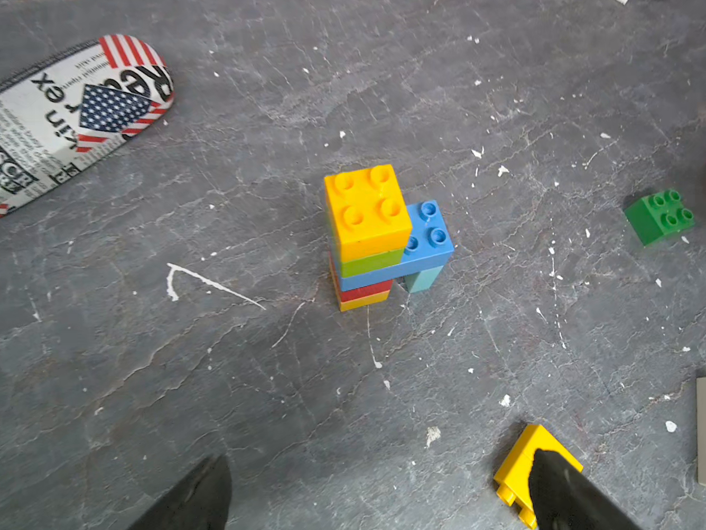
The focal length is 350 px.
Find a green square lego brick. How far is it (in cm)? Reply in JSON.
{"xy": [658, 215], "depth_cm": 26.8}
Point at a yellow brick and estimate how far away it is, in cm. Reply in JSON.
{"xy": [369, 219], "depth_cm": 15.0}
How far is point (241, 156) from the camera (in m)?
0.264
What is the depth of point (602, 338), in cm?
24.7
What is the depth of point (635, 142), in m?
0.318
